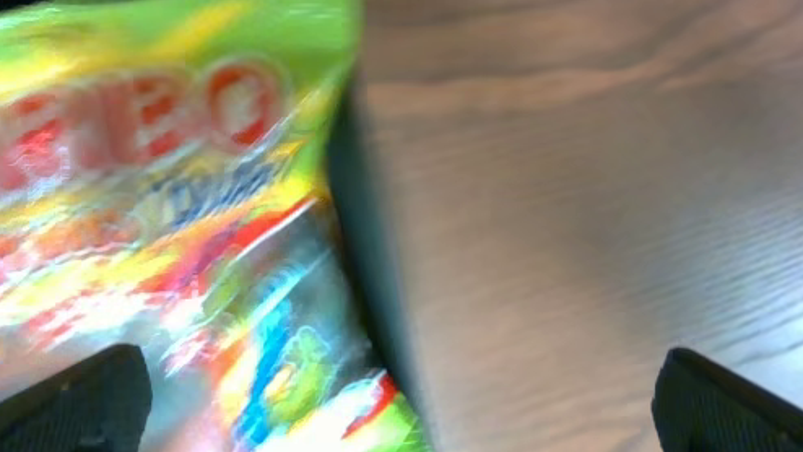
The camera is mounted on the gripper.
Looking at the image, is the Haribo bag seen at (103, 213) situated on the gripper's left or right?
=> left
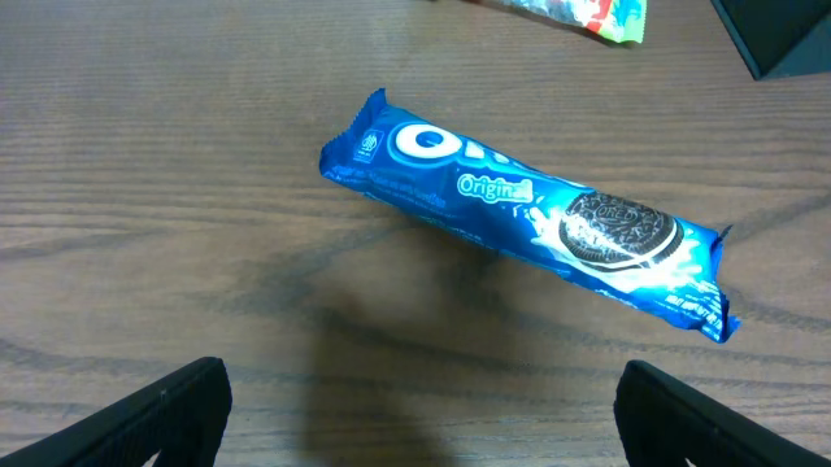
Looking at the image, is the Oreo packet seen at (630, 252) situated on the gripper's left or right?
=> right
